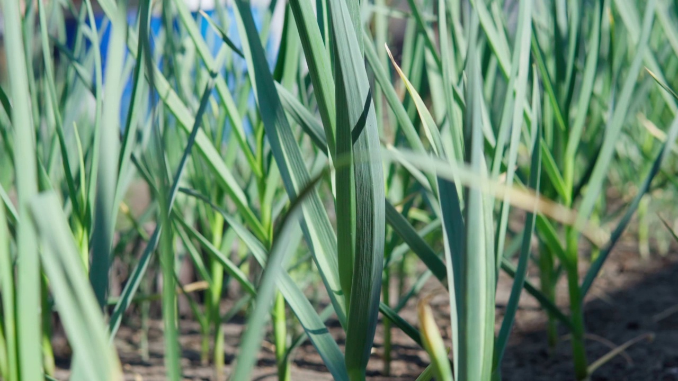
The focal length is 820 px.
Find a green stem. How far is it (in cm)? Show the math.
Position in the image: (216, 298)
Opposite edges: (216, 214), (217, 378)
Size in pixels = √((217 − 216)² + (378 − 214)²) = 164 px
Actual size ≈ 17.0 cm
Distance from the camera = focal length × actual size / size in pixels = 820 × 17.0 / 164 = 85.0 cm
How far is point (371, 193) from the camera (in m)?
0.59
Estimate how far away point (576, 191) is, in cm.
76.7
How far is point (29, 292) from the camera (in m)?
0.53
